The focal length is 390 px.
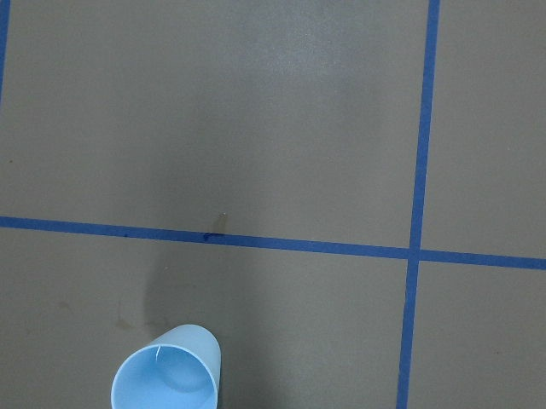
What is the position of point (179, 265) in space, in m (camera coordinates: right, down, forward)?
(-0.086, 0.058, 0.363)

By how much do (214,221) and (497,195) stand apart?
0.259 metres

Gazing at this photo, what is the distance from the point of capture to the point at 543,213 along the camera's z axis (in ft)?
1.169

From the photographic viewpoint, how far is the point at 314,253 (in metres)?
0.361

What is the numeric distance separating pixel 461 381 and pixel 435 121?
0.239m

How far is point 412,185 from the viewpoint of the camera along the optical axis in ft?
1.178

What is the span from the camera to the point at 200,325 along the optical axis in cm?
36.3

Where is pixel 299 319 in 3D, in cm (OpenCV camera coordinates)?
(2.4, 10.7, 36.1)

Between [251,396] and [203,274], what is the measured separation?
0.121m

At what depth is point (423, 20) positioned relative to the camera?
358mm

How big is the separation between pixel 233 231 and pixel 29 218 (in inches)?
7.52

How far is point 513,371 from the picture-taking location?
0.357m

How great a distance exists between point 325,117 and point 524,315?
25.6 cm

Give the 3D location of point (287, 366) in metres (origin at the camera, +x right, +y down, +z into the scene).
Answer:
(0.013, 0.151, 0.361)

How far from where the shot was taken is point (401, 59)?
35.9 centimetres

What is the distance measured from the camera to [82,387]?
365mm

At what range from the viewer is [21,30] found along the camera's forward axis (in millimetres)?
366

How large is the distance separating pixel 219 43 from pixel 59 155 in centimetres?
18.1
